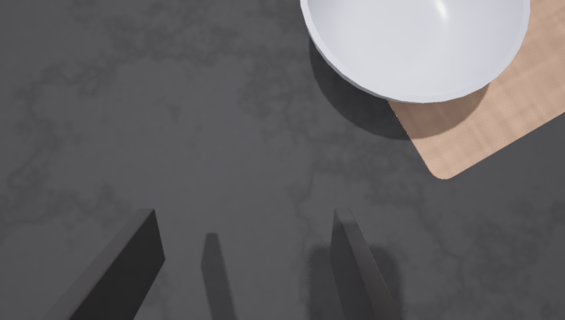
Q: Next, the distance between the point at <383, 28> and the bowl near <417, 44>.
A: Around 2 centimetres.
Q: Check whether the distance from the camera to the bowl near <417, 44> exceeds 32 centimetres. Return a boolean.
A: false
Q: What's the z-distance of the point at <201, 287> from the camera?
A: About 13 centimetres.
